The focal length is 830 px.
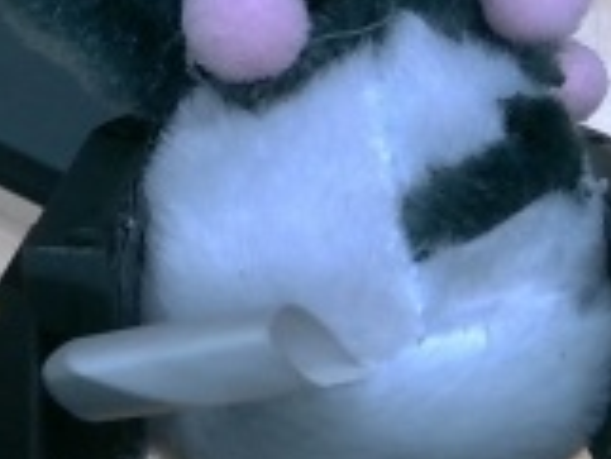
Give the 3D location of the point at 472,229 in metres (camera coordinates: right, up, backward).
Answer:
(0.015, 0.000, -0.077)

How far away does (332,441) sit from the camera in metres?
0.078

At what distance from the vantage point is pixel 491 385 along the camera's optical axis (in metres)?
0.077

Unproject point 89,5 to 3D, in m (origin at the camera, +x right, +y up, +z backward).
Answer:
(-0.021, 0.022, -0.077)

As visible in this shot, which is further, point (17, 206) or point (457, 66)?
point (17, 206)

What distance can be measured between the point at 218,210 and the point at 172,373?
1.6 centimetres

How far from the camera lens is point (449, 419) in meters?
0.077

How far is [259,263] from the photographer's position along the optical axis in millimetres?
78

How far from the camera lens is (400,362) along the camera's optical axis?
0.076 meters

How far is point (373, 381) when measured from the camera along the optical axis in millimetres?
76

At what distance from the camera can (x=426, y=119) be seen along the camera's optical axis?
77 millimetres

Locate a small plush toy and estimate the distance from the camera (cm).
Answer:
[366, 187], 7.5 cm

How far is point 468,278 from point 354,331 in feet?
0.038

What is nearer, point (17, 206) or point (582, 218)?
point (582, 218)

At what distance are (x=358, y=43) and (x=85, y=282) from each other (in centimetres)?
3.4

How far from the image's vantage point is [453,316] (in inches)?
3.01
